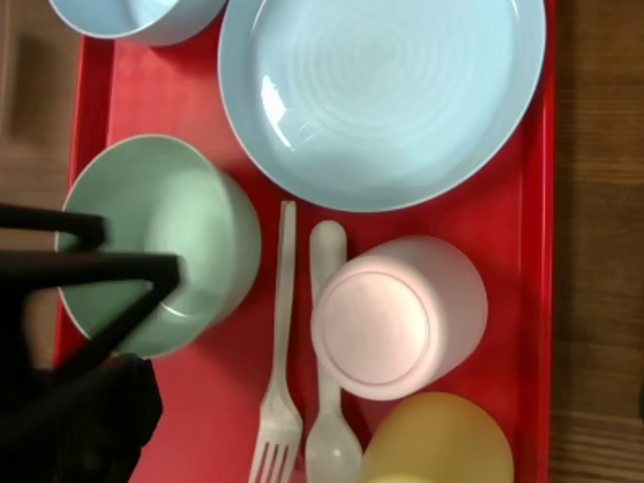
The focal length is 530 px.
Operator: Please estimate the fingertips' distance from the plate @ column 383, row 29. Use inches. Number only.
Robot: 9.7
